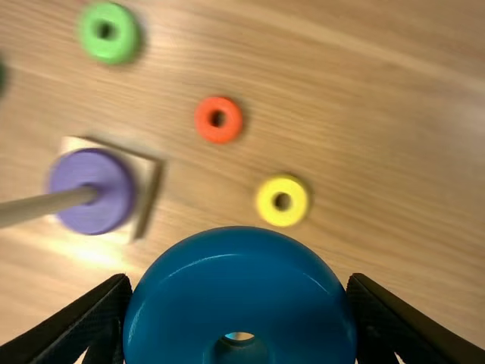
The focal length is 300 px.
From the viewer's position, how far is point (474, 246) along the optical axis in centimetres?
28.9

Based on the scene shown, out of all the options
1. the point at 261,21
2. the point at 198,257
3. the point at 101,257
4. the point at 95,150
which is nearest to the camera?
the point at 198,257

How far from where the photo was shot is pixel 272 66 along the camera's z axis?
10.91 inches

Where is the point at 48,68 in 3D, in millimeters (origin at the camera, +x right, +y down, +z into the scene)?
(-184, -112, 283)

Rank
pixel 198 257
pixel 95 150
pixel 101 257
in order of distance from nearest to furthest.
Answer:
pixel 198 257, pixel 95 150, pixel 101 257

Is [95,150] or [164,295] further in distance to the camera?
[95,150]

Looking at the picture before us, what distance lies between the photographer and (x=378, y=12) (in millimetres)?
270

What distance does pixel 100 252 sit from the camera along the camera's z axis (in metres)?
0.299

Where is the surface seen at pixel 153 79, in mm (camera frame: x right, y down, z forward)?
(-81, -99, 281)

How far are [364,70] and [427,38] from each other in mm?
65

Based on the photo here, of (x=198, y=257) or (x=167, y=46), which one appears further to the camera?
(x=167, y=46)

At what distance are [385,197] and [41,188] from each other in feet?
1.124

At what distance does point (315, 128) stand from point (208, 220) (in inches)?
5.39

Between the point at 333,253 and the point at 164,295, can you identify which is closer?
the point at 164,295

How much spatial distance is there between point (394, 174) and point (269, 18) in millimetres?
191

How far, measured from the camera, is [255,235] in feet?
0.272

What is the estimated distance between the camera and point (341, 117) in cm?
28.0

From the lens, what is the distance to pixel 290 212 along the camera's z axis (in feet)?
0.884

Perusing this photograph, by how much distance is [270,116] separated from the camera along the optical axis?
0.282 metres

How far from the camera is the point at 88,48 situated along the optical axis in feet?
0.859

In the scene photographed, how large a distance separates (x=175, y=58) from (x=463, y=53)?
271 mm

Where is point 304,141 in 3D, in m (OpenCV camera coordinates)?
(0.065, -0.040, 0.283)

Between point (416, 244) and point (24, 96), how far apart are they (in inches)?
16.30
